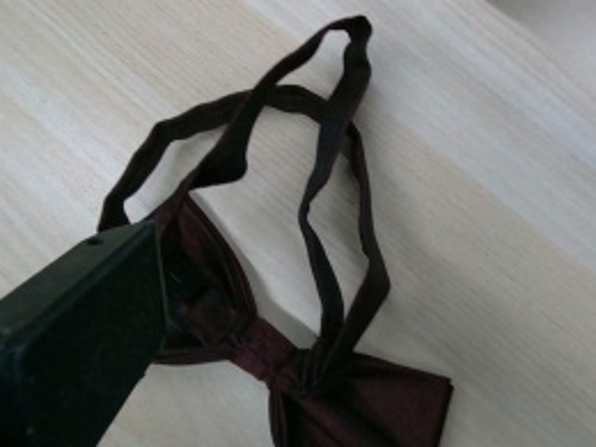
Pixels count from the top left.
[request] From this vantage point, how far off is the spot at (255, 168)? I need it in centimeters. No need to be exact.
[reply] Depth: 18 cm.
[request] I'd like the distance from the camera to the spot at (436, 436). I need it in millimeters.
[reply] Looks like 150 mm.
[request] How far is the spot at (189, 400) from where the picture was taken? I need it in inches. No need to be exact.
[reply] I'd estimate 7 in.
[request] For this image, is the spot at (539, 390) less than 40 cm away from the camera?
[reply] yes
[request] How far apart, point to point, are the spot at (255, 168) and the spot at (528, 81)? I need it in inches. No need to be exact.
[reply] Roughly 4 in.
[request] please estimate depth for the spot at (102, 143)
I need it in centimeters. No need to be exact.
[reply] Depth: 19 cm.
